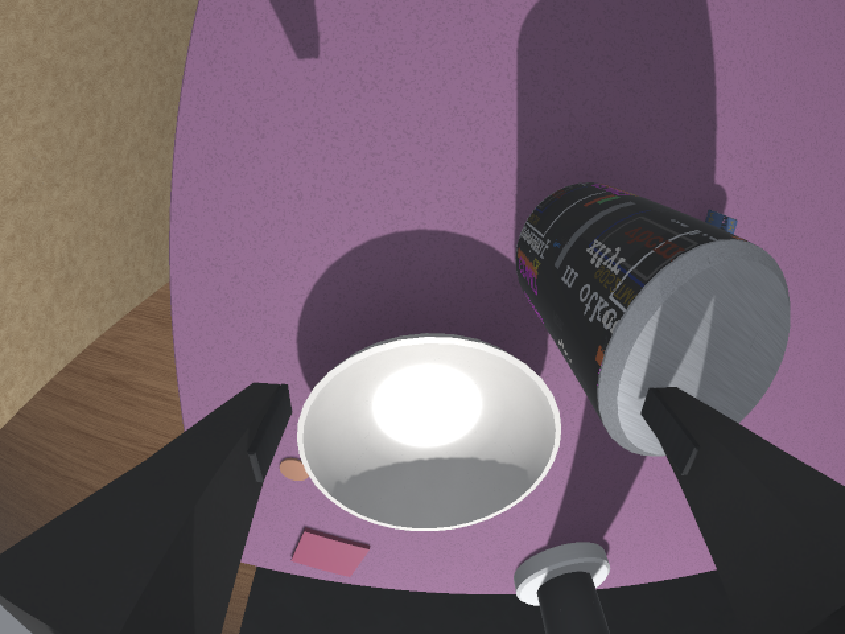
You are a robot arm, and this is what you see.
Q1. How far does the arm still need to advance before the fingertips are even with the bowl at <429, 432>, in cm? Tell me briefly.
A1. 11.0 cm or so.

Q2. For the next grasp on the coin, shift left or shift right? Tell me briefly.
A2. Left.

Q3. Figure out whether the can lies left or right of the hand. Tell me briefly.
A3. Right, that's it.

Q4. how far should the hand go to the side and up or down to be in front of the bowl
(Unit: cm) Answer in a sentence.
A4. 0.9 cm to the left and 10.0 cm down should do it.

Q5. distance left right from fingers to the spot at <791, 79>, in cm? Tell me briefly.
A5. 20.9 cm to the right, approximately.

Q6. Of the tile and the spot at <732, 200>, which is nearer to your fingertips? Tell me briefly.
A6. The nearer one: the spot at <732, 200>.

